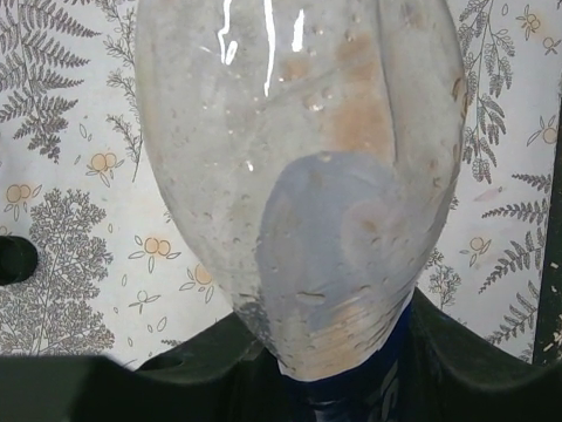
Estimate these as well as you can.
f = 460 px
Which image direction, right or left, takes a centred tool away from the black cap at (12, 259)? Right
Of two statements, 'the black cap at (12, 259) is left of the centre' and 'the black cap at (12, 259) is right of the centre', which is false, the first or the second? The second
